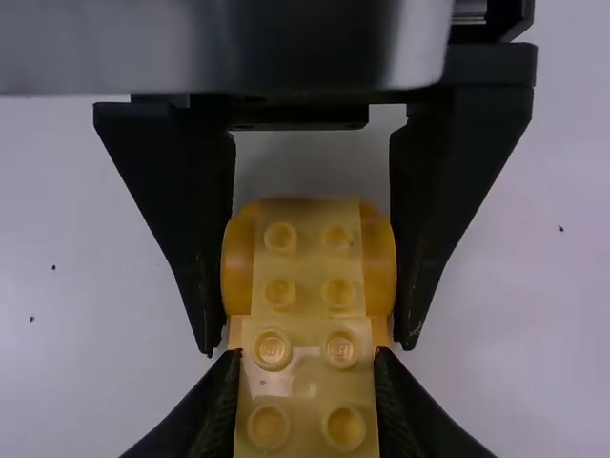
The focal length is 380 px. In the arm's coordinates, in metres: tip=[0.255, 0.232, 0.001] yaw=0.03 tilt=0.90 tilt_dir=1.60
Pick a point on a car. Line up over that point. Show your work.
Car: pixel (308, 258)
Spot straight below the gripper: (308, 370)
Gap right in the picture ~ 0.000 m
Gap up in the picture ~ 0.030 m
Picture right, in the arm's axes = (cos(yaw), sin(yaw)) = (cos(0.03), sin(0.03)) = (1.000, 0.030)
Picture up, in the arm's axes = (-sin(yaw), cos(yaw)) = (-0.030, 1.000)
Move = gap right * picture right + gap up * picture up = 0.000 * (1.000, 0.030) + 0.030 * (-0.030, 1.000) = (-0.001, 0.030) m
New position = tip + move = (0.255, 0.232) + (-0.001, 0.030) = (0.254, 0.262) m
Length of the move = sqrt((-0.001)**2 + 0.030**2) = 0.030 m
Lined up before moving (within 0.02 m)? 0.030 >= 0.02, so no
